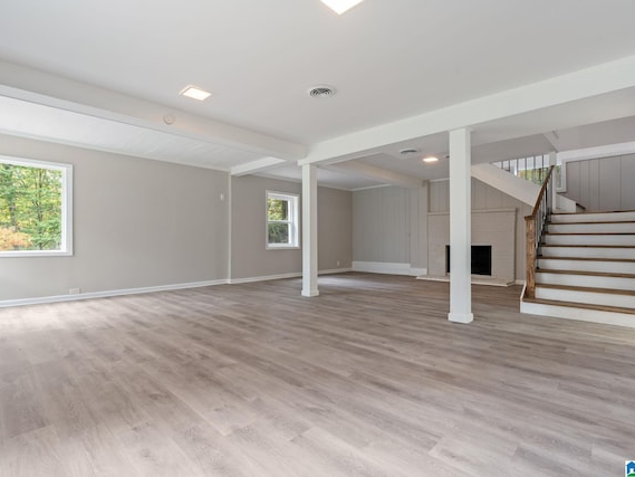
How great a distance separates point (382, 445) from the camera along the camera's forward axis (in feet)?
5.14

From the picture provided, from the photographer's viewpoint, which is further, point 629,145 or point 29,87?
point 629,145

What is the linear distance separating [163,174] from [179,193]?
462 millimetres

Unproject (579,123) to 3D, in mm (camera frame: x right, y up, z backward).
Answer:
(2944, 1293, -3826)

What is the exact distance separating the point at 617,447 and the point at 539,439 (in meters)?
0.32

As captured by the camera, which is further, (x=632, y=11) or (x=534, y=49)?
(x=534, y=49)

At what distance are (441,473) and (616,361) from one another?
223cm

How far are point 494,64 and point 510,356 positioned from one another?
8.27 ft

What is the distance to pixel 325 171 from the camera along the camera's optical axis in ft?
25.8

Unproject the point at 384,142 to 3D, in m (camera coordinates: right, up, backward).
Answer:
(0.91, 1.32, -4.62)

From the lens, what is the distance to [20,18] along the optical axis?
2.31 m

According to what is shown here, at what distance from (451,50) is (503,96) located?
45.8 inches

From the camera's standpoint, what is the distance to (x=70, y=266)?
5.38 meters

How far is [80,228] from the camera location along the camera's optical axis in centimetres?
546

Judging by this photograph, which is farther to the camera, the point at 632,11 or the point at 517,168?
the point at 517,168

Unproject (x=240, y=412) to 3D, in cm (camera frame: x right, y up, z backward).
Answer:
(-44, -98, -187)

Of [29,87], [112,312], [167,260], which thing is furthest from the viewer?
[167,260]

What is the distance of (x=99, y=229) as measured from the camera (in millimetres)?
5669

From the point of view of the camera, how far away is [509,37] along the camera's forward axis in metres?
2.60

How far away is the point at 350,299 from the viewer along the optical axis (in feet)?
17.9

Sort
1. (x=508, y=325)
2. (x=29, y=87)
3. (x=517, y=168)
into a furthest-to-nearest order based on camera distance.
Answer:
(x=517, y=168)
(x=508, y=325)
(x=29, y=87)

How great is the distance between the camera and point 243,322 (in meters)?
3.98

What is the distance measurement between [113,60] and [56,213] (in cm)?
370
